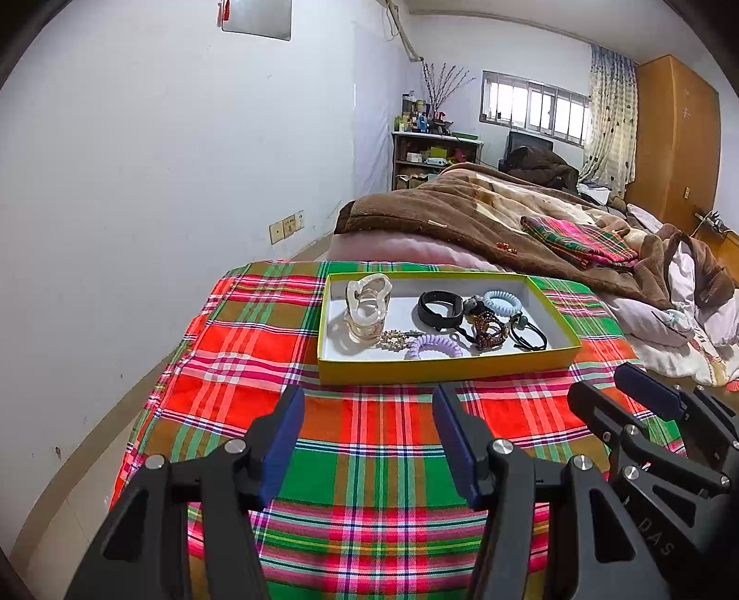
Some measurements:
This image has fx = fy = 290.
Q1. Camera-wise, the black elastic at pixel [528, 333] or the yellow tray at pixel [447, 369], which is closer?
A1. yellow tray

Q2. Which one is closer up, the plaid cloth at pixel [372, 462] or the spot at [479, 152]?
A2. plaid cloth at pixel [372, 462]

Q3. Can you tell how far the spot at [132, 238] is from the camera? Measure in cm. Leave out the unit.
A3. 61.1

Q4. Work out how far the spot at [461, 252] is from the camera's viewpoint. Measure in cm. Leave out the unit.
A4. 54.7

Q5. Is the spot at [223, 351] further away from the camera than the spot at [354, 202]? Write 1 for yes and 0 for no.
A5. 0

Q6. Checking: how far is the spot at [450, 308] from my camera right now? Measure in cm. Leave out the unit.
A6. 35.3

